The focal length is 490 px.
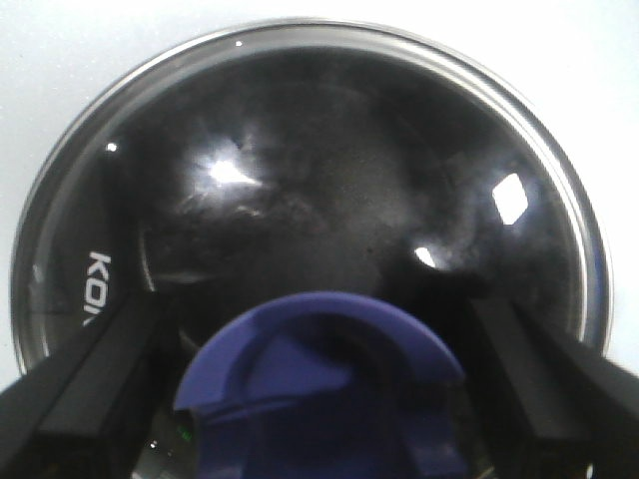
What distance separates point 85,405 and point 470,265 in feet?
0.32

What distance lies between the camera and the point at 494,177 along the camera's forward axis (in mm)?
137

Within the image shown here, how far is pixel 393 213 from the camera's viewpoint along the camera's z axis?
14.1 cm

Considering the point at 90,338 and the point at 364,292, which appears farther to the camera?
the point at 364,292

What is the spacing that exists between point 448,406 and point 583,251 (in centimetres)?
6.8

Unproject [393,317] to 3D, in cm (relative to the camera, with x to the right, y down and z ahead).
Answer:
(1.3, 1.8, 9.0)

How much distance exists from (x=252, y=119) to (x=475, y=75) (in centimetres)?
6.4

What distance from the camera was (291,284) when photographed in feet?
0.45

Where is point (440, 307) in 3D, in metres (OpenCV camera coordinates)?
(0.032, 0.024, 0.131)

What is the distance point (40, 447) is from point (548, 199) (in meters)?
0.12

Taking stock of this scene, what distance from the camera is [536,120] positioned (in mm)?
135

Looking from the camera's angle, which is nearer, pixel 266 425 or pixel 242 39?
pixel 266 425

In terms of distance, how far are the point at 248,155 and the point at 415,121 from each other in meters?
0.05

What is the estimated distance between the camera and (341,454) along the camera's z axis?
0.10 m

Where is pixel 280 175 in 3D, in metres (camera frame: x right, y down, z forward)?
(-0.012, -0.012, 0.140)

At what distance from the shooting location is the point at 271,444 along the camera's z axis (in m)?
0.10

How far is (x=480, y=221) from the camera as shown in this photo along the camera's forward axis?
0.450 ft

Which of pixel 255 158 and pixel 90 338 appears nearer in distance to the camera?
pixel 90 338

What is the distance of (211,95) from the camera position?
141 millimetres

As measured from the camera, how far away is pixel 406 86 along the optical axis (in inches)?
5.56
